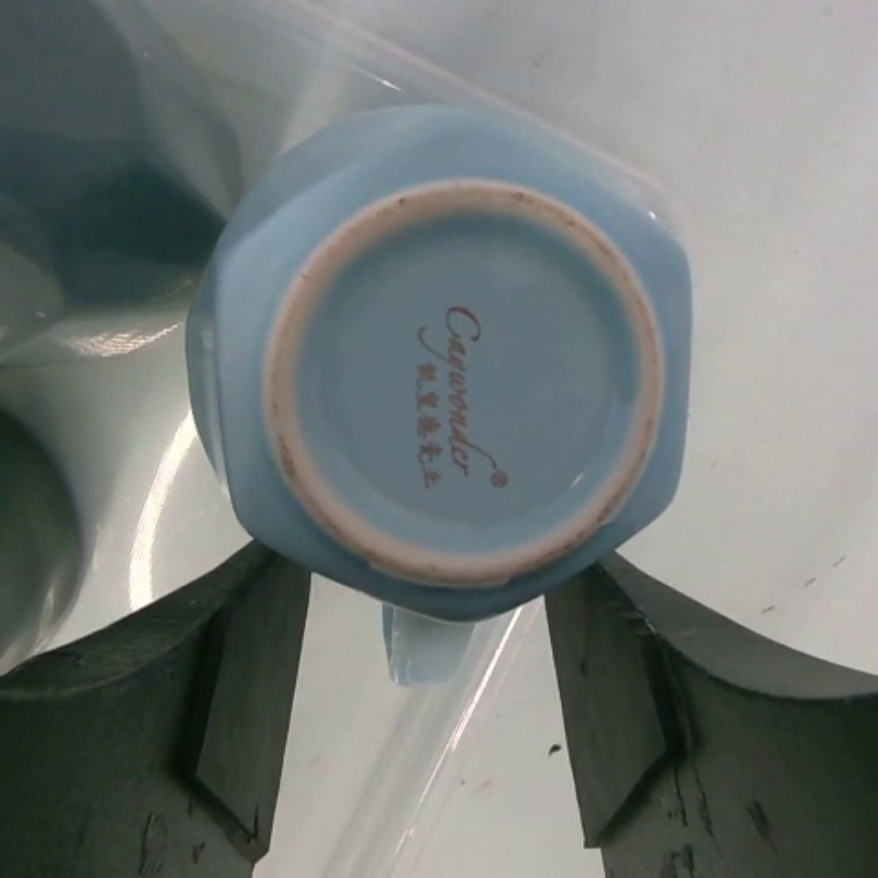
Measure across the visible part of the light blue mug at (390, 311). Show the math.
True size ≈ 6.5 cm
Edge pixels: (262, 183), (621, 543)
Size in pixels = √((621 - 262)² + (543 - 183)²) = 508 px
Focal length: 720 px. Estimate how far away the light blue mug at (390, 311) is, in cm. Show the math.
Depth = focal length · true size / size in pixels = 720 · 6.5 / 508 = 9.2 cm
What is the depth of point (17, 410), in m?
0.186
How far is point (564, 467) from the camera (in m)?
0.092
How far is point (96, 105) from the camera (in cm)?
10.0
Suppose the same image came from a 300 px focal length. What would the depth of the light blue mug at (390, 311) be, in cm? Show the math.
Depth = focal length · true size / size in pixels = 300 · 6.5 / 508 = 3.8 cm
